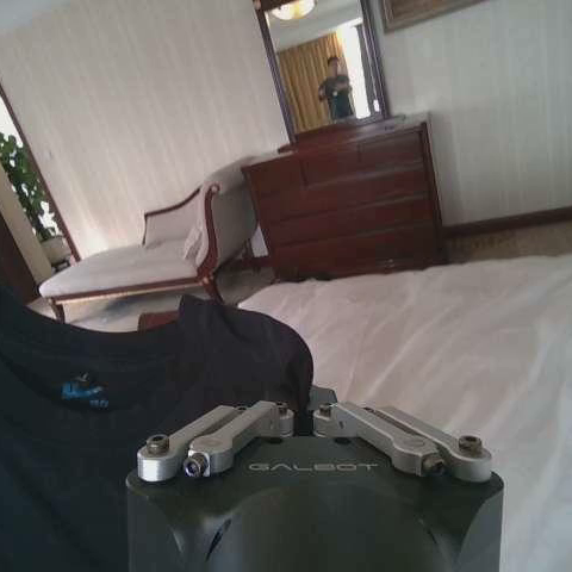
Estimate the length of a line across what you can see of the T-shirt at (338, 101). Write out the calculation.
True size: about 25.1 cm
Opposite edges: (332, 77), (343, 116)
Size in the image = sqrt((343 - 332)^2 + (116 - 77)^2) = 41 px
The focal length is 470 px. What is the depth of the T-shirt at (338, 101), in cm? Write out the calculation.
Depth = focal length * true size / size in the image = 470 * 25.1 / 41 = 287.7 cm
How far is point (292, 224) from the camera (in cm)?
304.6
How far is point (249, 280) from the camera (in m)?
3.58
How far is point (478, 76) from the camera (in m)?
2.76
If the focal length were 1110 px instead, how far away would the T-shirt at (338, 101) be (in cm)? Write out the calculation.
Depth = focal length * true size / size in the image = 1110 * 25.1 / 41 = 679.5 cm
